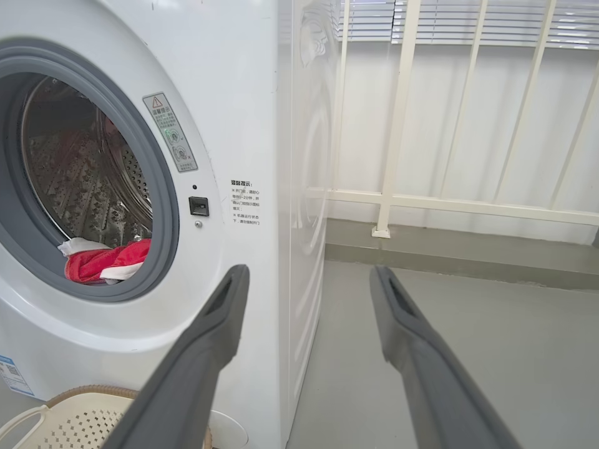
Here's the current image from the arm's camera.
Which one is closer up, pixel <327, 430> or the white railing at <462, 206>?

Pixel <327, 430>, I think.

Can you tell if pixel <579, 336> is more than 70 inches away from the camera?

no

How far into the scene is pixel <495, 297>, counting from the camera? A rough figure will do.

Somewhere near 100 centimeters.

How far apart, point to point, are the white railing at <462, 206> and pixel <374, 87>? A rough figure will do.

Around 54 centimeters.

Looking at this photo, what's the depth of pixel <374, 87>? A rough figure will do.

It's about 107 centimeters away.

